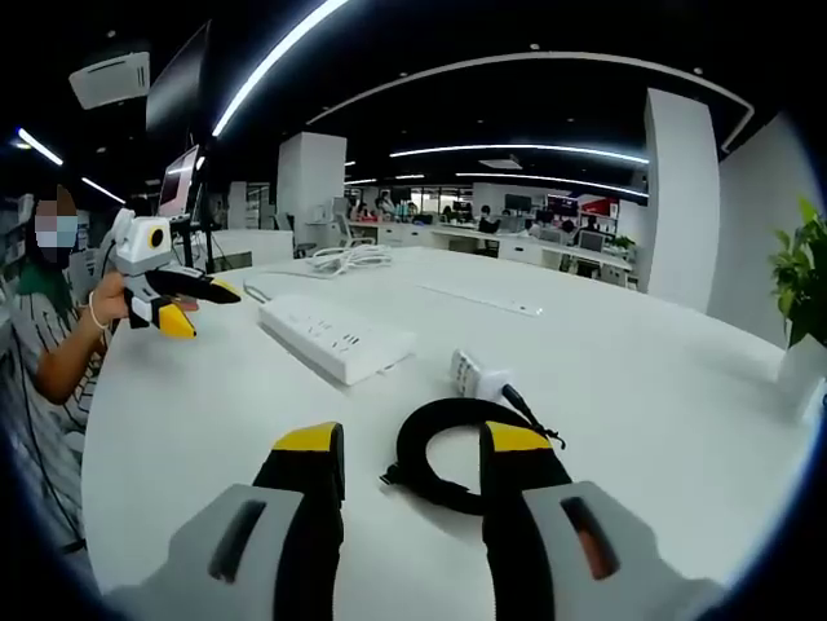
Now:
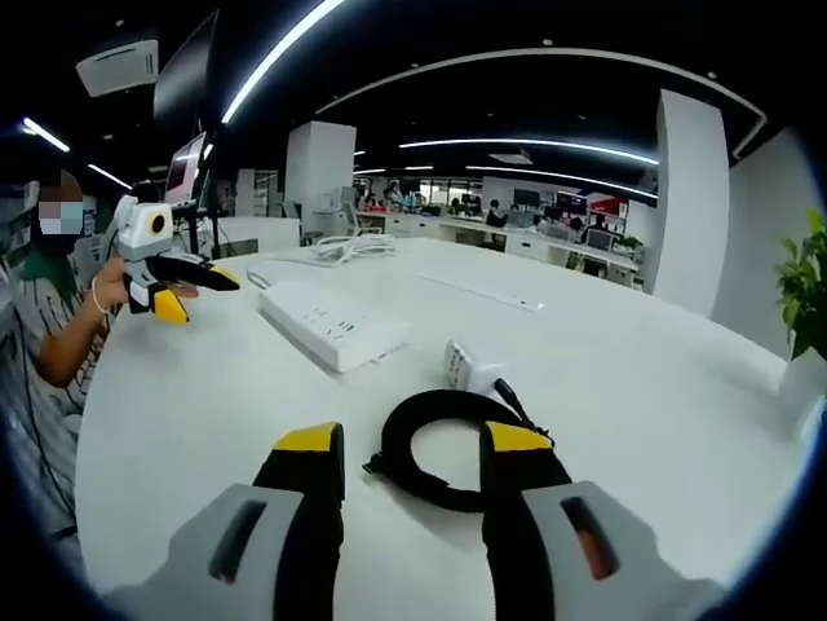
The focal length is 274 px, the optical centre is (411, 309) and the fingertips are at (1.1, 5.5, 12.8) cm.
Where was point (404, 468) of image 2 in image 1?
[423, 478]
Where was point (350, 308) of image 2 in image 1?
[353, 320]
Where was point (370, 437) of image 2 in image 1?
[381, 447]
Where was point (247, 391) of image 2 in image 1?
[253, 405]
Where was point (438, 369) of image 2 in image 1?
[445, 378]
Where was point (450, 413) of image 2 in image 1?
[461, 420]
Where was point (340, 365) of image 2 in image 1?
[347, 378]
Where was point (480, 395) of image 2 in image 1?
[489, 401]
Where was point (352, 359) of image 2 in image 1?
[359, 371]
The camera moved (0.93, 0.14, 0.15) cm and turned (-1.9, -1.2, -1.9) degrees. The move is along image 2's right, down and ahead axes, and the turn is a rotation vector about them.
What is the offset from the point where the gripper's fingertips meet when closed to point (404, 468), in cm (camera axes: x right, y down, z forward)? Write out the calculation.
Match in image 1: (423, 478)
Lens distortion: too large to triangulate
Estimated depth ≈ 12.7 cm
Right of the camera ≈ -0.4 cm
Down from the camera ≈ 8.4 cm
From the fingertips = (right, down, depth) − fingertips = (-0.4, 8.4, 12.7) − (1.1, 5.5, 12.8) = (-1.5, 2.9, -0.1) cm
Between the fingers? no
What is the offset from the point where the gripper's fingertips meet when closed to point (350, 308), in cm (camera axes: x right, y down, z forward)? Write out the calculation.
Match in image 1: (353, 320)
Lens distortion: small
With the camera's turn undone = (353, 320) rotated by (1.9, 1.2, 1.9) degrees = (359, 309)
Disparity in x = 359 − 350 = 9 px, too small to triangulate
Estimated depth ≈ 27.9 cm
Right of the camera = (x − centre x) × depth ÷ focal length = (350 − 411) × 27.9 ÷ 274 = -6.2 cm
Down from the camera = (y − centre y) × depth ÷ focal length = (308 − 309) × 27.9 ÷ 274 = -0.1 cm
From the fingertips = (right, down, depth) − fingertips = (-6.2, -0.1, 27.9) − (1.1, 5.5, 12.8) = (-7.3, -5.6, 15.1) cm
Between the fingers? no
